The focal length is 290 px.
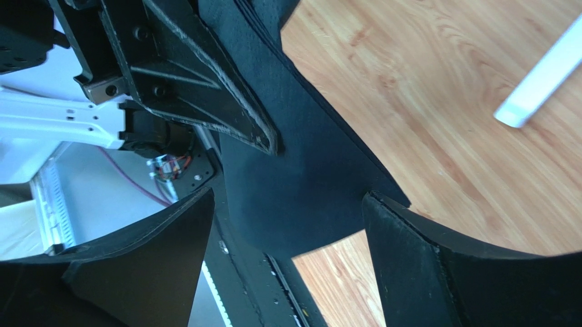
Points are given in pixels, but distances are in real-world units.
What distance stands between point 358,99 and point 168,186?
1.340ft

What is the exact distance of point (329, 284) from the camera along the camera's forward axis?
432 millimetres

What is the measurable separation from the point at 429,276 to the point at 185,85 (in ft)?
0.43

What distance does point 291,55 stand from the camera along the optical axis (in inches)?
20.01

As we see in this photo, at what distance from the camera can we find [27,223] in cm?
117.2

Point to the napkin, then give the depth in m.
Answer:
[301, 184], 0.145 m

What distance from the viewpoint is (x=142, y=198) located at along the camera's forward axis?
0.64 m

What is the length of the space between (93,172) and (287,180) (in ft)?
2.47

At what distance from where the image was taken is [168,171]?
1.927 feet

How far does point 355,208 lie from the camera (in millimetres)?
150

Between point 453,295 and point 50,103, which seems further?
point 50,103

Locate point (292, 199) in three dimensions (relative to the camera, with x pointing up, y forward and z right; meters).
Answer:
(-0.019, 0.155, 0.003)

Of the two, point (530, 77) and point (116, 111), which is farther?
point (116, 111)

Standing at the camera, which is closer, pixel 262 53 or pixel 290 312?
pixel 262 53

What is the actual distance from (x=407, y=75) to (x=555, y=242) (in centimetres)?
26.6

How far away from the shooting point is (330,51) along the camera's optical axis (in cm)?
47.5

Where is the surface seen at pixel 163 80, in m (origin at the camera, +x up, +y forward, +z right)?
(0.042, 0.150, -0.063)

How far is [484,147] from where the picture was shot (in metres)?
0.36
